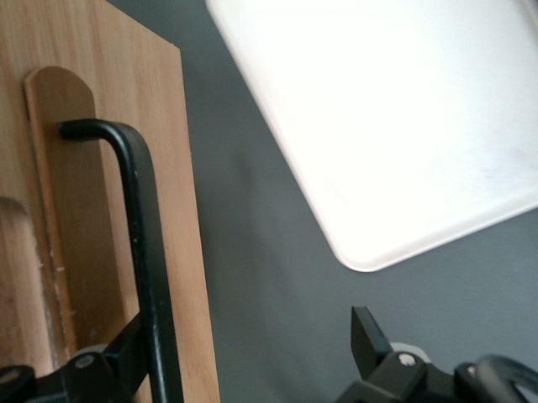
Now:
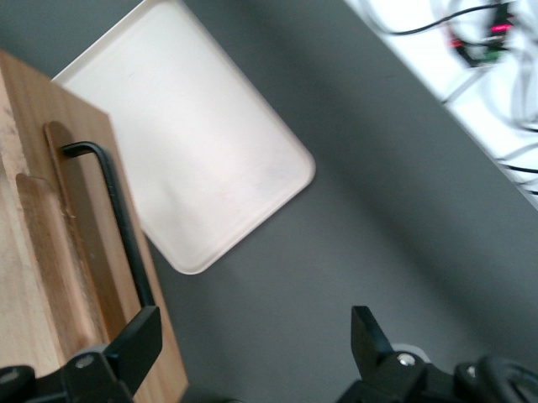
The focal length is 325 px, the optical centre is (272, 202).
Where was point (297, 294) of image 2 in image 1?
[503, 334]
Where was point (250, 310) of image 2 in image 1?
[428, 335]
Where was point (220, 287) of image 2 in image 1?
[393, 296]
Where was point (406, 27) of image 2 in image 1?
out of view
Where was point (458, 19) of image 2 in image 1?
out of view
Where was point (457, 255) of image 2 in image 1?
out of view
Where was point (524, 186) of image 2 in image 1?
out of view
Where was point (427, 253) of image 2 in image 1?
out of view
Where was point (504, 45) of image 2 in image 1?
out of view
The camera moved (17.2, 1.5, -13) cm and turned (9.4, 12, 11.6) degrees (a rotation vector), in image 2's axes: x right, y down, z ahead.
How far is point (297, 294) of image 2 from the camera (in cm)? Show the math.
Match in image 1: (503, 334)
Lens distortion: small
Corrected for the turn = (503, 334) rotated by (-9.4, -12, -11.6) degrees = (449, 338)
Shift in x = 449 - 297 = 152 px
Pixels from centre = 449 - 272 = 177 px
Depth = (focal length * move right - pixels from centre * move ahead) / shift = (325 * 17.2 - 177 * (-13)) / 152 = (5590 - (-2301)) / 152 = 7891 / 152 = 51.9 cm
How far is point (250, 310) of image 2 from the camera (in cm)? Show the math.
Match in image 1: (428, 335)
Lens distortion: small
Corrected for the turn = (428, 335) rotated by (-9.4, -12, -11.6) degrees = (387, 359)
Shift in x = 387 - 250 = 137 px
Pixels from centre = 387 - 272 = 115 px
Depth = (focal length * move right - pixels from centre * move ahead) / shift = (325 * 17.2 - 115 * (-13)) / 137 = (5590 - (-1495)) / 137 = 7085 / 137 = 51.7 cm
